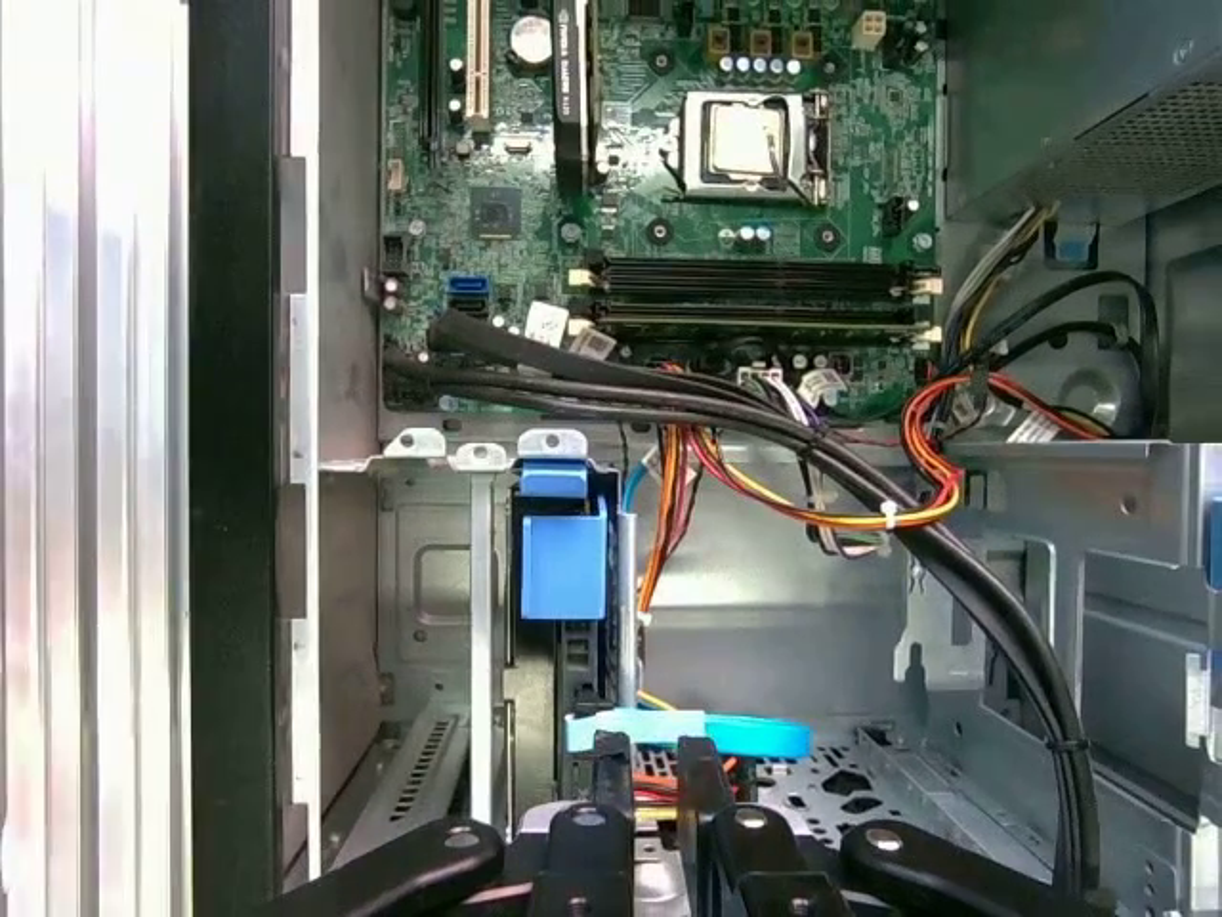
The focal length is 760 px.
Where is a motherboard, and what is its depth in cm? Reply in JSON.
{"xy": [646, 182], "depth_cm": 33.1}
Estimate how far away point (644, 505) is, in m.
0.35
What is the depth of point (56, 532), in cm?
33.2
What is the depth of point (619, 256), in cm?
32.4
